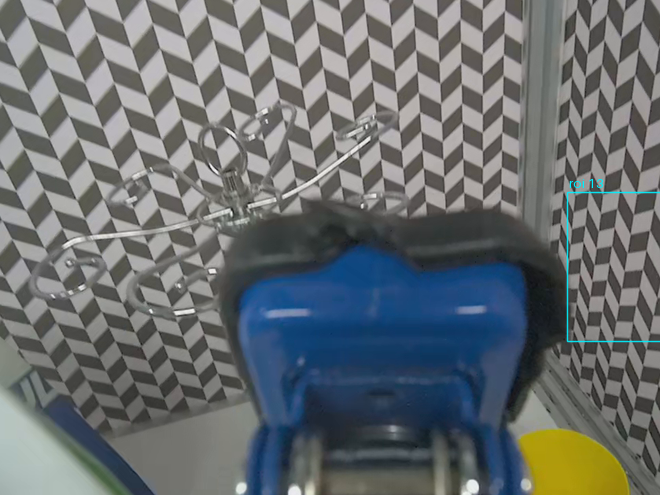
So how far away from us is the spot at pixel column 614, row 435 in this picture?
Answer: Seen from the camera, the spot at pixel column 614, row 435 lies at a depth of 0.537m.
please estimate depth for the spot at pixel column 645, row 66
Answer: The camera depth at the spot at pixel column 645, row 66 is 0.419m.
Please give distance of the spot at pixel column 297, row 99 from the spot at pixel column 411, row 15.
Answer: The Euclidean distance from the spot at pixel column 297, row 99 to the spot at pixel column 411, row 15 measures 0.136m.
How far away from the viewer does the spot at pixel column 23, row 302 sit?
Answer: From the viewpoint of this photo, the spot at pixel column 23, row 302 is 0.593m away.
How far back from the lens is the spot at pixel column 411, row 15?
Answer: Relative to the camera, the spot at pixel column 411, row 15 sits at a depth of 0.541m.
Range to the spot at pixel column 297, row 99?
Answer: The distance from the camera to the spot at pixel column 297, row 99 comes out to 0.557m.
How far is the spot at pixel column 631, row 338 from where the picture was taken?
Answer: Looking through the camera, the spot at pixel column 631, row 338 is about 0.494m away.
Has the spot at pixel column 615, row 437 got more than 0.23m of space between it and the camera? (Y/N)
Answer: Y
